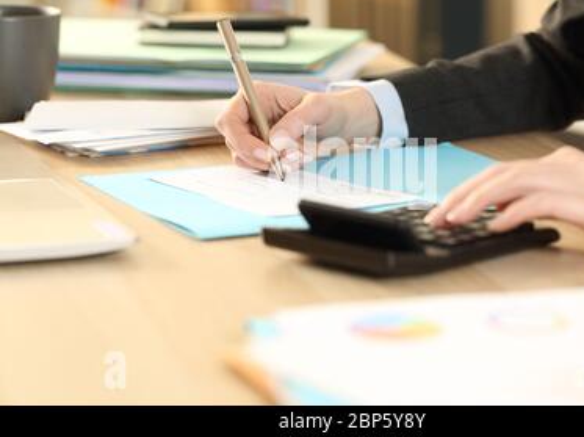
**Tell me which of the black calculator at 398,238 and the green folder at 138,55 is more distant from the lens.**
the green folder

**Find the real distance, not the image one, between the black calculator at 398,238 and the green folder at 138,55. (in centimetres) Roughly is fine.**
about 73 centimetres

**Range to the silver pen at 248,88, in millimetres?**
about 1563 millimetres

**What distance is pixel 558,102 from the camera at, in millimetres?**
about 1752 millimetres

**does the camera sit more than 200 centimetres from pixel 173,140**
no

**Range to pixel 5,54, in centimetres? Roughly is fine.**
about 175 centimetres

